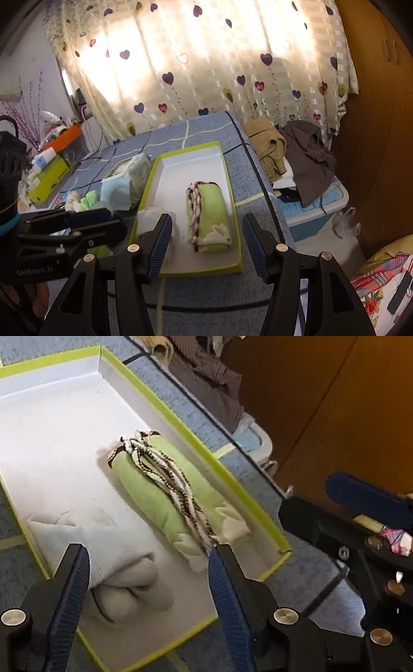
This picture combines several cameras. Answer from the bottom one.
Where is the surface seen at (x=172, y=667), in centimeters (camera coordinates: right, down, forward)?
(-1.8, 10.6, 19.6)

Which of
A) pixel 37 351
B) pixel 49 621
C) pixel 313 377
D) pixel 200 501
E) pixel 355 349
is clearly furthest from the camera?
pixel 313 377

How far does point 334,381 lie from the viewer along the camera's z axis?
0.868m

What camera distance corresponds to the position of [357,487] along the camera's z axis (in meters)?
0.188

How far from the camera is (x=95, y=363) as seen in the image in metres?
0.326

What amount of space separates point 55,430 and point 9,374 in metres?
0.079

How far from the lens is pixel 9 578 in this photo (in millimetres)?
190

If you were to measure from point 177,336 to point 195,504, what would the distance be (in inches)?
27.78

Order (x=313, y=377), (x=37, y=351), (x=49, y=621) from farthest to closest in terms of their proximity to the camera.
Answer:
(x=313, y=377), (x=37, y=351), (x=49, y=621)

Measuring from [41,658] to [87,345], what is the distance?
0.384 metres

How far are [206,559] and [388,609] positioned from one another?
140 millimetres

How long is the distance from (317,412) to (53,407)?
2.796 feet

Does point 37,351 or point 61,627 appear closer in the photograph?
point 61,627

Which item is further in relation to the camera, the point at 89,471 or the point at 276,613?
the point at 89,471

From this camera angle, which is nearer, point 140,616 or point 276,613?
point 276,613

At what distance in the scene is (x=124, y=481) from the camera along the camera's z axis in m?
0.240

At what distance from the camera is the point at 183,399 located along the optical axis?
336 mm

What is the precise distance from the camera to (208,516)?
0.230 m

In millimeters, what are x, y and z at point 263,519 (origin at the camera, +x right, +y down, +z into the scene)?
(44, 12, 251)

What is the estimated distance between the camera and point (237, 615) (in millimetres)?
88

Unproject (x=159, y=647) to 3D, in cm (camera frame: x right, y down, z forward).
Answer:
(-2.6, 9.2, 19.8)

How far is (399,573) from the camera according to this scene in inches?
4.35

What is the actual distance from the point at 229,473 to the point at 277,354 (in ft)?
2.753
